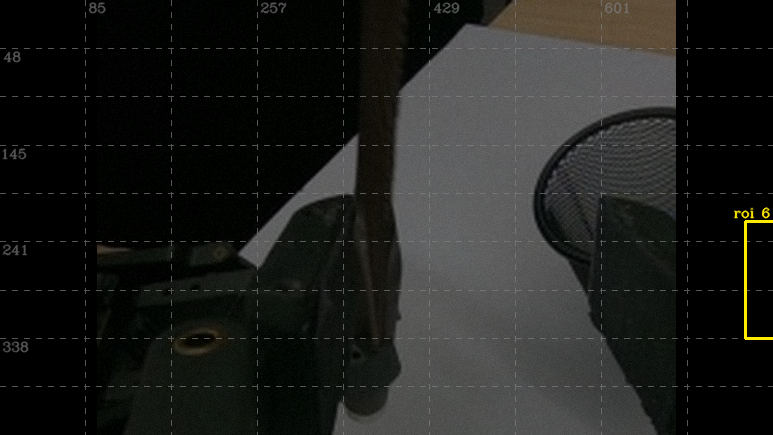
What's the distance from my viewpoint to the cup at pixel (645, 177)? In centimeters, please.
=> ~28.1 cm.
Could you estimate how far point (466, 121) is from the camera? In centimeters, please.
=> ~49.1 cm.
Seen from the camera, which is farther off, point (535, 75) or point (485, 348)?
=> Point (535, 75).
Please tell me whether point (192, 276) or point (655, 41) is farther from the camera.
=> Point (655, 41).
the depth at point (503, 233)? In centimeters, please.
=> ~39.4 cm.
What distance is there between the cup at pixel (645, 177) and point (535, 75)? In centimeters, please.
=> ~22.6 cm.
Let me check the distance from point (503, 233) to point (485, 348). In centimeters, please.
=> ~8.5 cm.
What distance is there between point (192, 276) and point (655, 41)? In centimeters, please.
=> ~41.9 cm.
